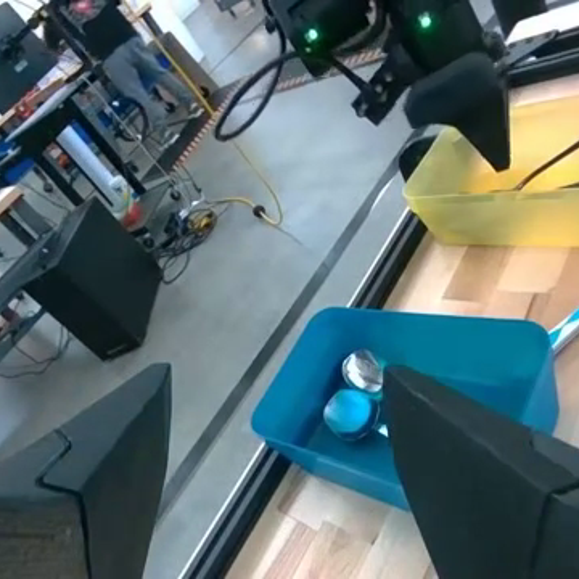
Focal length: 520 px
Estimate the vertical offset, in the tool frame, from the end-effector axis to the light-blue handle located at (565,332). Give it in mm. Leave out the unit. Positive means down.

+91

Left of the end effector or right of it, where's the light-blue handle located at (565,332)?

right

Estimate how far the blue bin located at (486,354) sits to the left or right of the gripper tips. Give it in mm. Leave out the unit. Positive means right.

+163

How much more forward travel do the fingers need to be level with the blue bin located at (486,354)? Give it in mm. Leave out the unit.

222

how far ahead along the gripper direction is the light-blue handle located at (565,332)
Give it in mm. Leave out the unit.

231

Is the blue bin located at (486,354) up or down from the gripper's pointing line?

down

